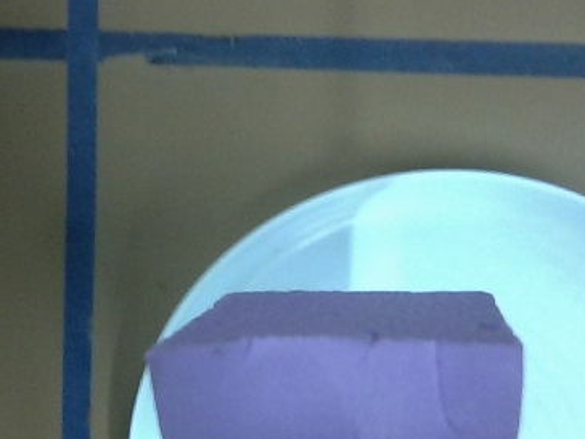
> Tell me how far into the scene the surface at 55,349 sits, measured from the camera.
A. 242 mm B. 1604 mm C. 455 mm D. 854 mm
A
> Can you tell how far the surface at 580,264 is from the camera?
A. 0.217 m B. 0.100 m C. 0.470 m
A
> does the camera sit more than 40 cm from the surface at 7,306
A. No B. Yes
A
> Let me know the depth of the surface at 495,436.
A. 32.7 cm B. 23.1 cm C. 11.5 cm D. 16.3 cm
C
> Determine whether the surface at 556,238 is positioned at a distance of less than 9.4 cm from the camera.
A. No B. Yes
A
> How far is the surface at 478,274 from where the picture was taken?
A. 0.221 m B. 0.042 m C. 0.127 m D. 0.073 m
A
